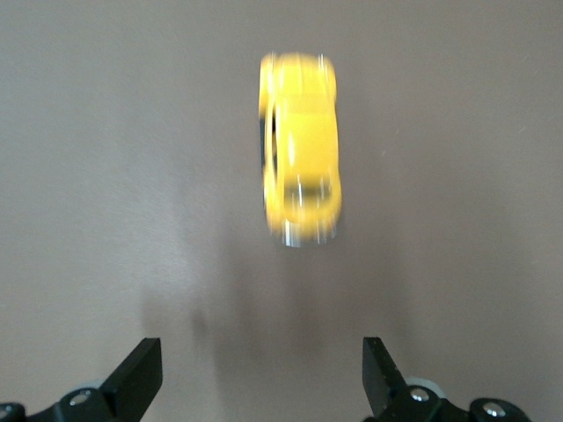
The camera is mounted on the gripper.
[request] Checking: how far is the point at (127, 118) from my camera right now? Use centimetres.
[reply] 21 cm
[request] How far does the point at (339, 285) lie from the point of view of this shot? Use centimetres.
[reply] 21 cm
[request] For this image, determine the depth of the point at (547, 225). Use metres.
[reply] 0.23 m
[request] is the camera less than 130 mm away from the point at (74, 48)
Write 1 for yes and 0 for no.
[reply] 0
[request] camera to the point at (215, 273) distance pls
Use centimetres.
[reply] 21 cm
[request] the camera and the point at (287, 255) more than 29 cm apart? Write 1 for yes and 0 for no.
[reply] 0
